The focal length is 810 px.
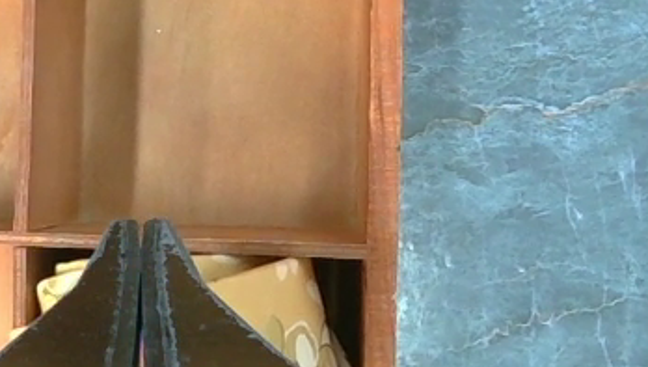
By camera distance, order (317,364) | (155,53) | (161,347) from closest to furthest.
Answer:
(161,347)
(317,364)
(155,53)

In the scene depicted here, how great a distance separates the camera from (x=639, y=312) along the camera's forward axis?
239mm

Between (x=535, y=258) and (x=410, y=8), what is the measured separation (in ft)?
0.252

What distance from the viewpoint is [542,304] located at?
9.39 inches

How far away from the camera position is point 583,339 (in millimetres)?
239

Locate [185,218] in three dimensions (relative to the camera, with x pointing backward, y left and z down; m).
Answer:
(-0.235, 0.041, 0.011)

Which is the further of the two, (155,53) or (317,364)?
(155,53)

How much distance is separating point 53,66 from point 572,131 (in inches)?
5.59

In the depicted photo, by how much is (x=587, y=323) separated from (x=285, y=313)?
3.79 inches

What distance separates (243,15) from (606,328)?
0.131 m

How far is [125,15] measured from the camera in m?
0.233

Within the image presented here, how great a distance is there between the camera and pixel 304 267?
0.624ft

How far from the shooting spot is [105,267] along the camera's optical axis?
0.111 metres

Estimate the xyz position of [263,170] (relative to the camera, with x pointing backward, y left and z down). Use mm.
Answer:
(-236, 18, -4)

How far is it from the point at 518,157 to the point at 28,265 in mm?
136

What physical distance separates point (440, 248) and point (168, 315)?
5.94 inches

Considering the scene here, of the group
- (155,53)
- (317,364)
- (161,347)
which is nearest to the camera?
(161,347)

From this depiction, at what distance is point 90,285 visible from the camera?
10.4cm

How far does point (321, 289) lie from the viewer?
0.686 feet

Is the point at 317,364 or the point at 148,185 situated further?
the point at 148,185

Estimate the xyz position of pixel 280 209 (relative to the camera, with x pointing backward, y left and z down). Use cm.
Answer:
(-23.6, 1.3, 0.7)

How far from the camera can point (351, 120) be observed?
0.235 m

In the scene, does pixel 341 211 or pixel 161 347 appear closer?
pixel 161 347
